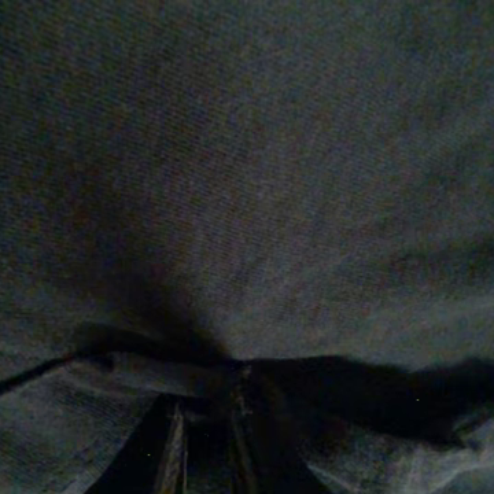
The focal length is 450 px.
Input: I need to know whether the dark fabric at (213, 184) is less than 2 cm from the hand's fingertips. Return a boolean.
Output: false
